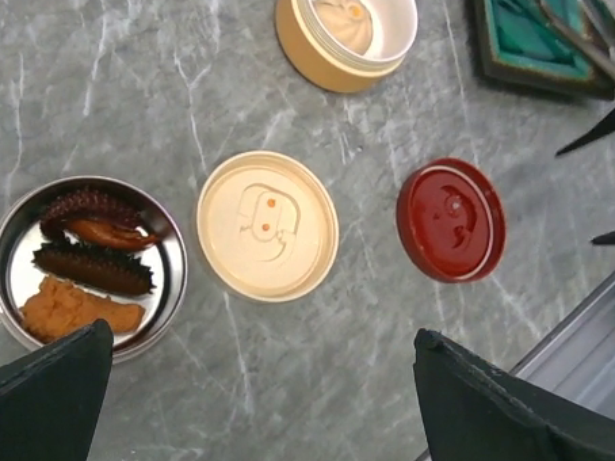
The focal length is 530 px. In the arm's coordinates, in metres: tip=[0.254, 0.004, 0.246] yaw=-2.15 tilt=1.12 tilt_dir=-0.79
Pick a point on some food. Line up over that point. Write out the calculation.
Food: pixel (343, 14)
Where the gripper would land: (136, 363)
Error right in the picture ≈ 0.137 m
Error up in the picture ≈ 0.280 m
Picture right, in the arm's axes = (cos(yaw), sin(yaw)) = (cos(-2.15), sin(-2.15)) = (-0.547, -0.837)
Picture up, in the arm's axes = (-sin(yaw), cos(yaw)) = (0.837, -0.547)
Move = error right × picture right + error up × picture up = 0.137 × (-0.547, -0.837) + 0.280 × (0.837, -0.547) = (0.159, -0.268) m
New position = tip + move = (0.254, 0.004) + (0.159, -0.268) = (0.413, -0.264) m
Distance to move = √(0.159² + (-0.268)²) = 0.312 m
Lined up already (within 0.02 m)? 0.312 ≥ 0.02, so no
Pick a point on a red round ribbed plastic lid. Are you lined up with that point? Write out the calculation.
Red round ribbed plastic lid: pixel (449, 214)
Where the gripper would land: (136, 363)
Error right in the picture ≈ 0.277 m
Error up in the picture ≈ 0.144 m
Picture right, in the arm's axes = (cos(yaw), sin(yaw)) = (cos(-2.15), sin(-2.15)) = (-0.547, -0.837)
Picture up, in the arm's axes = (-sin(yaw), cos(yaw)) = (0.837, -0.547)
Move = error right × picture right + error up × picture up = 0.277 × (-0.547, -0.837) + 0.144 × (0.837, -0.547) = (-0.031, -0.311) m
New position = tip + move = (0.254, 0.004) + (-0.031, -0.311) = (0.223, -0.307) m
Distance to move = √((-0.031)² + (-0.311)²) = 0.313 m
Lined up (within 0.02 m)? 0.313 ≥ 0.02, so no
